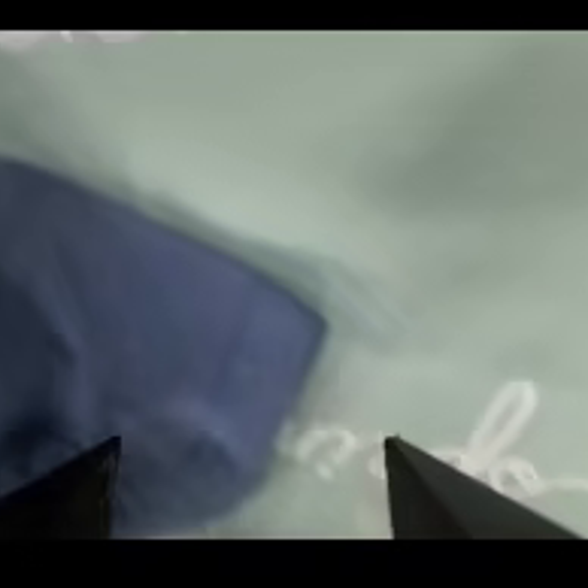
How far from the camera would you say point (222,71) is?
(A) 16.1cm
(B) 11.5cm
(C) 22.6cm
A
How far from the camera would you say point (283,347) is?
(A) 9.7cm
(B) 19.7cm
B
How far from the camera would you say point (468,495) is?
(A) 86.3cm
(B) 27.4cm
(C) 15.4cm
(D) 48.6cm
C
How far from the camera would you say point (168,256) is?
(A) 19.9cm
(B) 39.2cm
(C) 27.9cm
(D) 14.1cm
A
